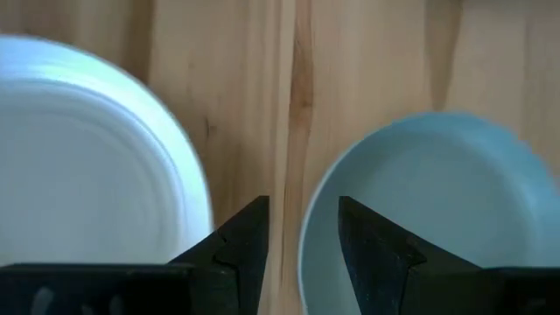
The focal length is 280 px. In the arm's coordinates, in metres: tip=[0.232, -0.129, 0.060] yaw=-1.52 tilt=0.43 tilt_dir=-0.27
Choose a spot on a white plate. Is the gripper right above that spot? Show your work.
White plate: pixel (106, 197)
Spot straight below the gripper: (282, 196)
Error right in the image ≈ -0.105 m
Error up in the image ≈ 0.001 m
Image right, in the arm's axes = (cos(yaw), sin(yaw)) = (cos(-1.52), sin(-1.52)) = (0.051, -0.999)
Image up, in the arm's axes = (-sin(yaw), cos(yaw)) = (0.999, 0.051)
Move = error right · image right + error up · image up = -0.105 · (0.051, -0.999) + 0.001 · (0.999, 0.051) = (-0.004, 0.105) m
New position = tip + move = (0.232, -0.129) + (-0.004, 0.105) = (0.228, -0.024) m
Length of the move = √((-0.004)² + 0.105²) = 0.105 m
Lined up (within 0.02 m)? 0.105 ≥ 0.02, so no
